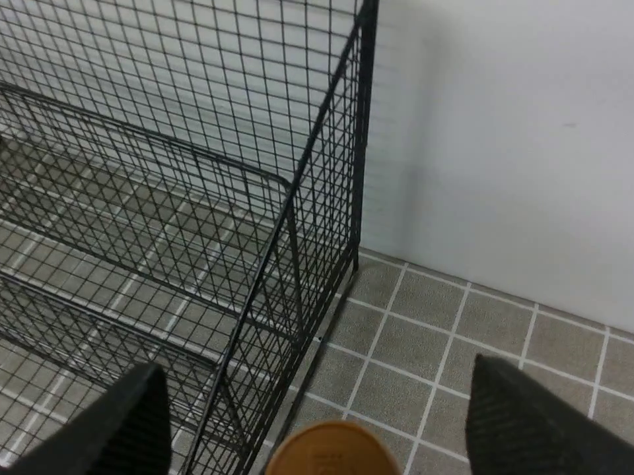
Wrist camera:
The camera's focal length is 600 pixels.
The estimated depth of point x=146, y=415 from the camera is 0.101 meters.
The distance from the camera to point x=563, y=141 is 0.319 meters.
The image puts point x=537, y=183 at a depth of 0.350 meters.
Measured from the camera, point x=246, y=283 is 0.459 meters away.
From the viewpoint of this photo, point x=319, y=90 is 0.350 meters away.
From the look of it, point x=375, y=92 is 0.346 meters from the camera.
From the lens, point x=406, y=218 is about 0.430 meters away.
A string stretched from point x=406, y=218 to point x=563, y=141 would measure 0.134 meters.
